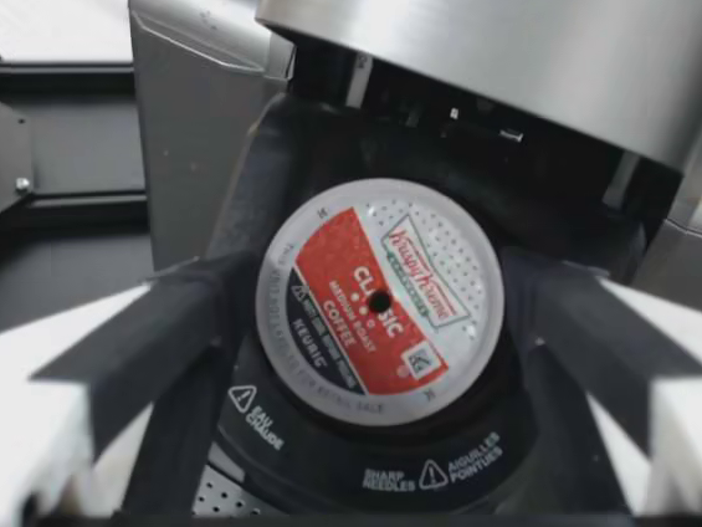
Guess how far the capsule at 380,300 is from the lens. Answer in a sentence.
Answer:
The capsule at 380,300 is at a depth of 4.8 in.
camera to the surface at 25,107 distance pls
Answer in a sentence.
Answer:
The surface at 25,107 sits 24.3 in from the camera.
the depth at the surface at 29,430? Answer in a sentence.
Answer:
In camera coordinates, the surface at 29,430 has a depth of 2.5 in.
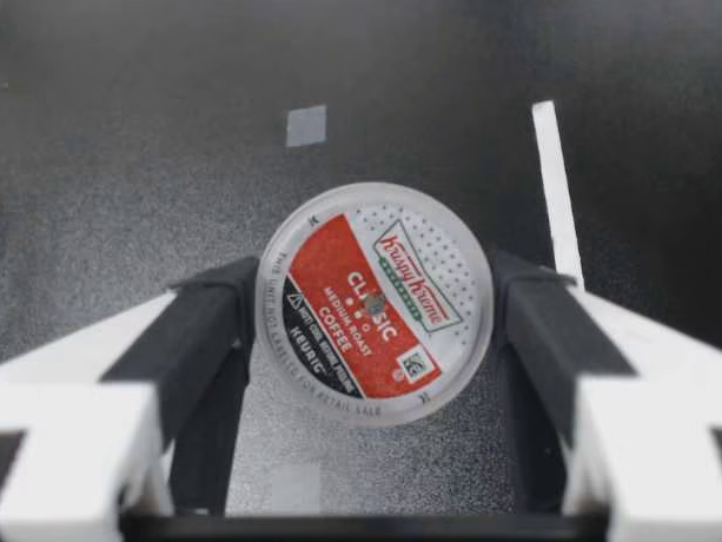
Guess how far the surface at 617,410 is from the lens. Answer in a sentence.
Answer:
The surface at 617,410 is at a depth of 2.6 in.
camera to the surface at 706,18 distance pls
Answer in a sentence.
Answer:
The surface at 706,18 sits 12.6 in from the camera.
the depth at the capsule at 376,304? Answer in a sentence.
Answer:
In camera coordinates, the capsule at 376,304 has a depth of 4.6 in.
